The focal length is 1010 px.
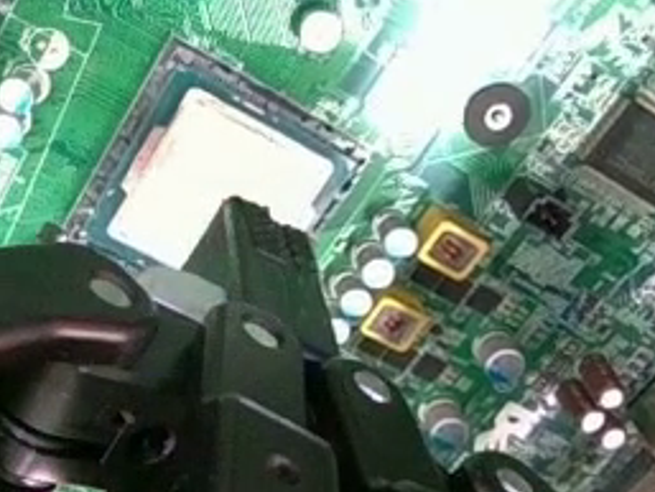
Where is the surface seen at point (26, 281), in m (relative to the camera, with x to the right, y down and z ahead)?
(-0.032, 0.004, 0.104)

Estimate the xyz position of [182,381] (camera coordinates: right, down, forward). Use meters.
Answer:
(-0.016, 0.015, 0.113)

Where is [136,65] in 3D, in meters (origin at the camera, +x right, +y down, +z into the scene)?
(-0.034, -0.032, 0.178)

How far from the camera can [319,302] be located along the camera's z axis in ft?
0.49

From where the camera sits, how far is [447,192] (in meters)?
0.20

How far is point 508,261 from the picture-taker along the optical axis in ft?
0.68

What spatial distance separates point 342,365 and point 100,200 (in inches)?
2.91

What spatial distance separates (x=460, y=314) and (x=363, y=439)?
9.9 cm

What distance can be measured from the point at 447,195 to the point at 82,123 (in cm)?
7.0

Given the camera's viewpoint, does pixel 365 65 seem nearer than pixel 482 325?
Yes

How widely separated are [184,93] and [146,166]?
0.048ft

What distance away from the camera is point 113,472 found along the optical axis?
4.25 inches

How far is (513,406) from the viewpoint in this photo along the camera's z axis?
22.3 centimetres

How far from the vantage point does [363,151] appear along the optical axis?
0.617 ft

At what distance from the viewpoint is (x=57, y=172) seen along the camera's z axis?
0.606 ft

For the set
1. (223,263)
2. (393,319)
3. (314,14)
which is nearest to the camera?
(223,263)

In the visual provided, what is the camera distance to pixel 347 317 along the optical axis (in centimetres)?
20.0

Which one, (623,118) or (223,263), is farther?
(623,118)

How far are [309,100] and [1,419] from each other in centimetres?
9.8

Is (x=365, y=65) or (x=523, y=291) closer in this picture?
(x=365, y=65)

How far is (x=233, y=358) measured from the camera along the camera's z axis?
0.11 metres

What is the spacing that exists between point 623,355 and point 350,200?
0.231ft

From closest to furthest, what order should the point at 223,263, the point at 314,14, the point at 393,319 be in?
the point at 223,263 < the point at 314,14 < the point at 393,319
